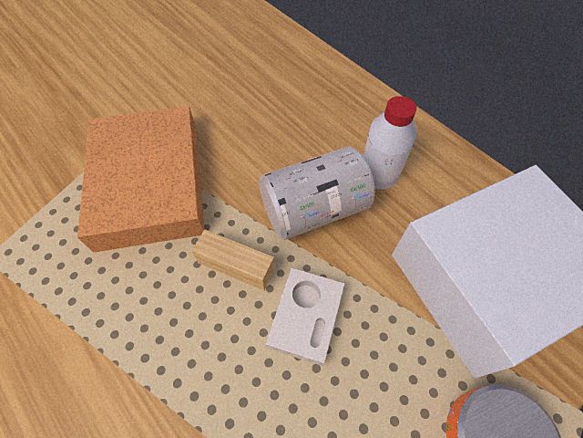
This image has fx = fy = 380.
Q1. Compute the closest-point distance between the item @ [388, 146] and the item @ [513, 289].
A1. 7.8 cm

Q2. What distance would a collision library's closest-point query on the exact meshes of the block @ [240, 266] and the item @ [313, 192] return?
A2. 2.5 cm

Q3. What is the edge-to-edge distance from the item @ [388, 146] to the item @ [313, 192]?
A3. 1.9 cm

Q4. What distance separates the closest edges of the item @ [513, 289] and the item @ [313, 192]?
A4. 5.1 cm

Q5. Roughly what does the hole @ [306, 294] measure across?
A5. 2.9 cm

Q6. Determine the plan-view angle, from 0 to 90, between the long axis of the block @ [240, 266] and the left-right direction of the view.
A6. 23°

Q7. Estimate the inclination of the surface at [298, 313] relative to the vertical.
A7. 90°

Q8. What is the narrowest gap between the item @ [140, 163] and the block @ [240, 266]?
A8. 1.2 cm

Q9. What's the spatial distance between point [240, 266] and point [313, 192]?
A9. 10.5 cm

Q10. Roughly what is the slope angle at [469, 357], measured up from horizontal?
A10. 90°

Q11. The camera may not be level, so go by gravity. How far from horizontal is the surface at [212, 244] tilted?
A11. 0°

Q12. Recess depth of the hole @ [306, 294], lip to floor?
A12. 1.5 cm

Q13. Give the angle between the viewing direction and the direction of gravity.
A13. 29°

